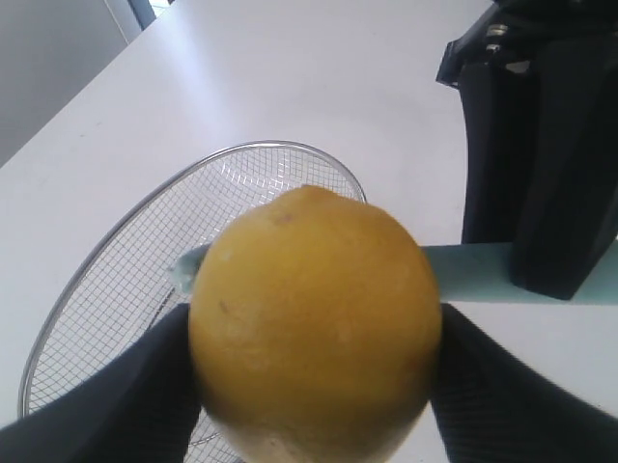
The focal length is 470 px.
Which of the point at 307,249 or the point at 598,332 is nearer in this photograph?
the point at 307,249

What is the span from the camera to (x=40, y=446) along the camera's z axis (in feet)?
0.202

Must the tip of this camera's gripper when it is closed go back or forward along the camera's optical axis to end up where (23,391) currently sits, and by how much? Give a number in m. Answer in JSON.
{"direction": "forward", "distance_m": 0.209}

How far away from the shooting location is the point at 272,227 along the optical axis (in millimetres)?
95

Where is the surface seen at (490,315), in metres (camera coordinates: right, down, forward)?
(0.141, 0.082, 0.370)

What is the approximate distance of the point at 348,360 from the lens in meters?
0.084

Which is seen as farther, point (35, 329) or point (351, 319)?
point (35, 329)

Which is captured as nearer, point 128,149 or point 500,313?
point 500,313

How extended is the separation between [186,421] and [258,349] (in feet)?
0.105

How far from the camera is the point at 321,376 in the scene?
83 millimetres

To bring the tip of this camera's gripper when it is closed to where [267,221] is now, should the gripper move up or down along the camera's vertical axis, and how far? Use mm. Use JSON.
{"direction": "up", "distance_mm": 29}

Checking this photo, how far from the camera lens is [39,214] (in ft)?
1.782

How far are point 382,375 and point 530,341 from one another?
31.3cm

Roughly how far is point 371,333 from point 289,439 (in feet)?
0.078

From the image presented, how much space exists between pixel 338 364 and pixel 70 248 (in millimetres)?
489

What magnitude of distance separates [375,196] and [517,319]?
0.552 ft

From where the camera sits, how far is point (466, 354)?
9.0cm

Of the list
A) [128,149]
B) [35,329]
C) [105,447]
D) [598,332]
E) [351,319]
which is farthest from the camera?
[128,149]

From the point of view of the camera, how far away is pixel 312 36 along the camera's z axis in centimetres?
66.5

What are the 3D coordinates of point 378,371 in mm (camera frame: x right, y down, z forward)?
(13, 29, 86)

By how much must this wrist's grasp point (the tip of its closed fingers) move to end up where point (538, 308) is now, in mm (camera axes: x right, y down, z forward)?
(174, 43, 247)

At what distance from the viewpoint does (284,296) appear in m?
0.086

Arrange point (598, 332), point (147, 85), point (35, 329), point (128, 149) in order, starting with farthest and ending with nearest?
point (147, 85)
point (128, 149)
point (35, 329)
point (598, 332)

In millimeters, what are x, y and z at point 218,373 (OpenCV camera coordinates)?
(-16, 30, 88)

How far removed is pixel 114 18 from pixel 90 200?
0.622m

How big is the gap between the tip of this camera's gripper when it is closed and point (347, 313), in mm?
37

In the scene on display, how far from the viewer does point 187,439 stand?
0.341 feet
